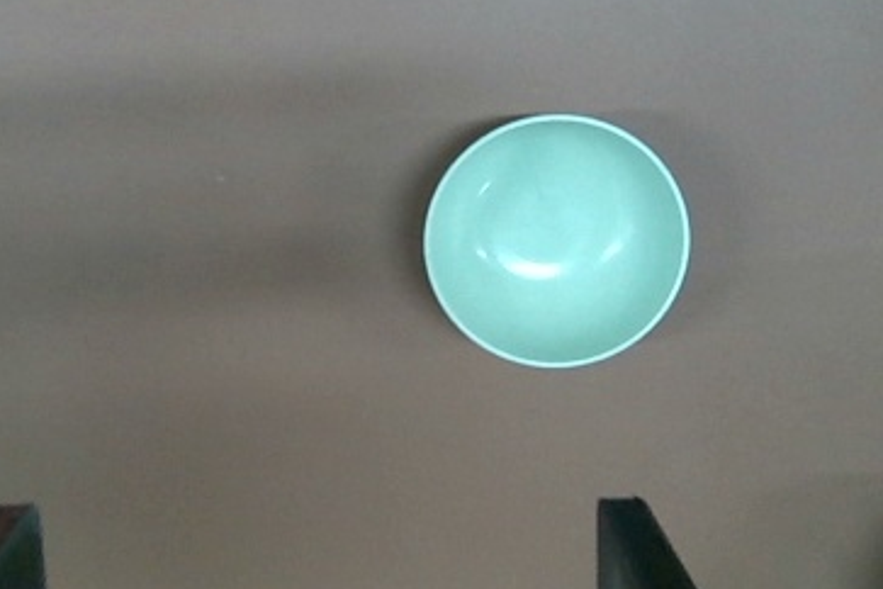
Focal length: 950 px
1. Any idea how wide the green bowl located at (x=555, y=232) is?
A: 0.253 meters
B: 0.461 meters
C: 0.138 meters
C
2. Estimate the camera's range to the green bowl located at (x=555, y=232).
A: 0.528 meters
B: 0.302 meters
C: 0.172 meters
A
